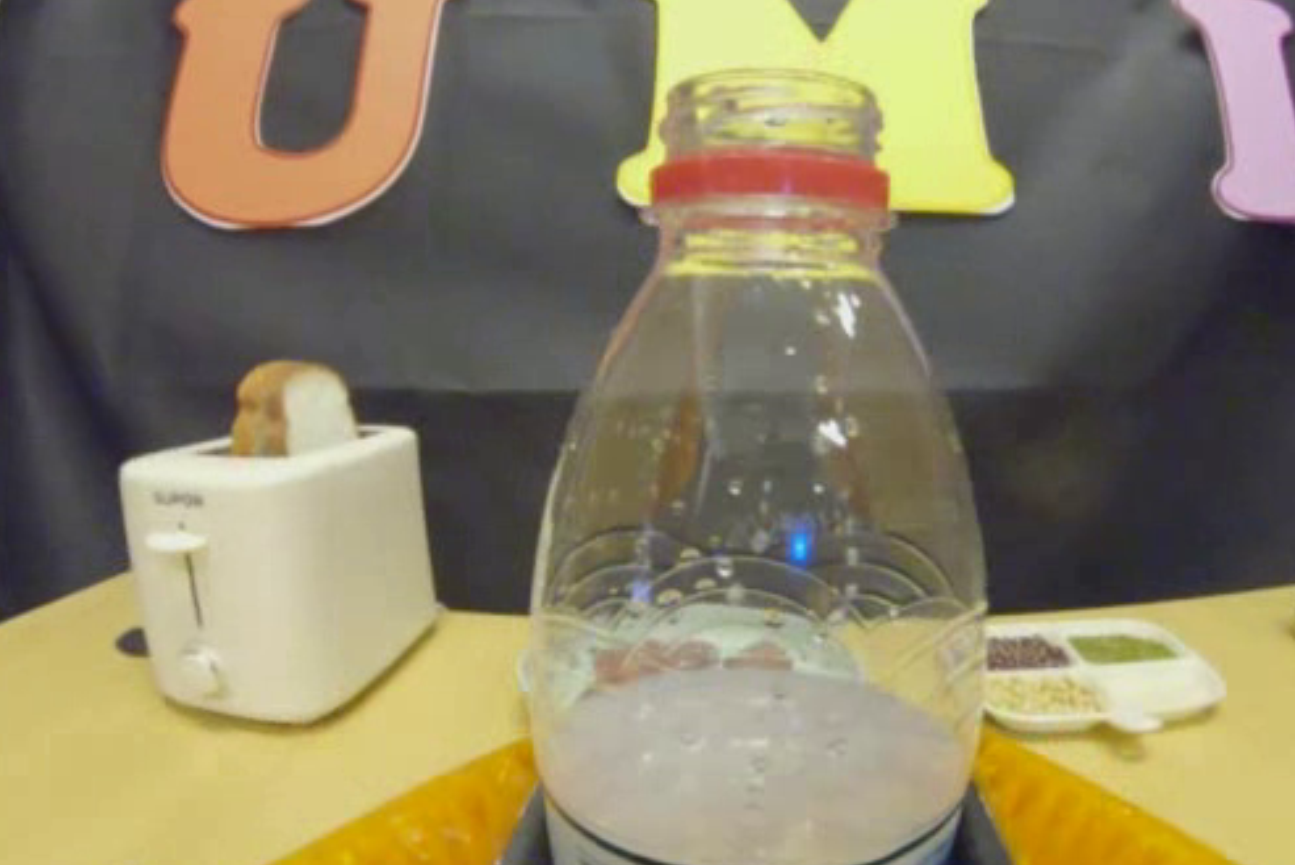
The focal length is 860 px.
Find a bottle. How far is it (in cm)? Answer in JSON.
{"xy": [763, 595], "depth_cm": 9.3}
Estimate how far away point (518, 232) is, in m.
0.68
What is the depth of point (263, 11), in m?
0.67
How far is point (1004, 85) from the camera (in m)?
0.72
